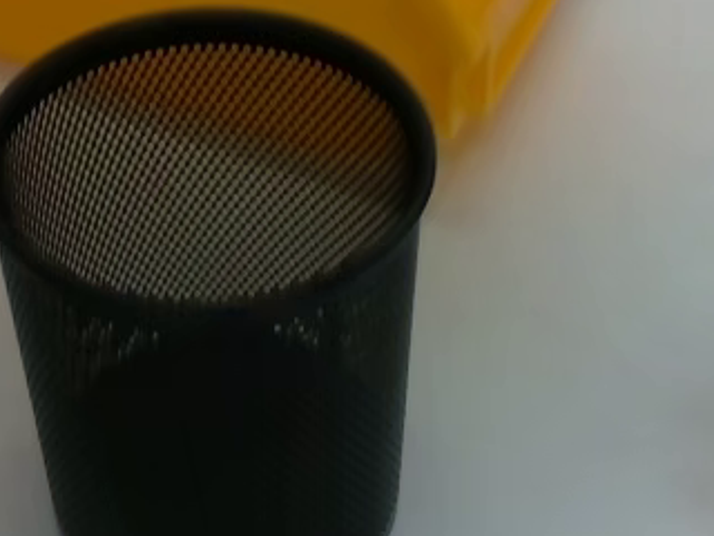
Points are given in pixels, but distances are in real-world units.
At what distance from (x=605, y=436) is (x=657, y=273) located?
58 millimetres

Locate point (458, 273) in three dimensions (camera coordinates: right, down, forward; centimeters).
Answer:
(2.7, 0.1, 36.5)

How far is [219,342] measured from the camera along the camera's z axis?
22.2 cm

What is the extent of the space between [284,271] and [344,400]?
0.060m

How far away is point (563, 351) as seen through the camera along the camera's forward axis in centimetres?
34.7

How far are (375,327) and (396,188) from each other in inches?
1.11

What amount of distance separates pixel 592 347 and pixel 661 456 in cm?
3.6

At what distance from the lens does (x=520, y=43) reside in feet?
1.253

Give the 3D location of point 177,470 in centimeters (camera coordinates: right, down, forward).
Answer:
(-3.3, 3.7, 25.0)

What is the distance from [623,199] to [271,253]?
4.95 inches

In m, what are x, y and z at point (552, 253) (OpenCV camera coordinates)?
(0.052, -0.004, 0.372)

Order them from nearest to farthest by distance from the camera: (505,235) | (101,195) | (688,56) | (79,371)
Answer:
(79,371) → (101,195) → (505,235) → (688,56)

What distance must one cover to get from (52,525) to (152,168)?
0.085 meters

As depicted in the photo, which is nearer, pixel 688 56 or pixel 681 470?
pixel 681 470

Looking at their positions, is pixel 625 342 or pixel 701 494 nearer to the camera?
pixel 701 494

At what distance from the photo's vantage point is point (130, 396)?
0.236 m

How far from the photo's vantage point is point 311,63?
0.893 feet

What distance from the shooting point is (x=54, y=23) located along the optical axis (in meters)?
0.399

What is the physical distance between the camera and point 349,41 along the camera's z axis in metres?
0.265

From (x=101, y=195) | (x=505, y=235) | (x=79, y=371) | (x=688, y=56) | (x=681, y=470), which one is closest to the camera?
(x=79, y=371)

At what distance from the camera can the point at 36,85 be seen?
0.257 metres

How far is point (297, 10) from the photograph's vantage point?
1.147 ft

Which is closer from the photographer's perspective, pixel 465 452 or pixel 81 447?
pixel 81 447
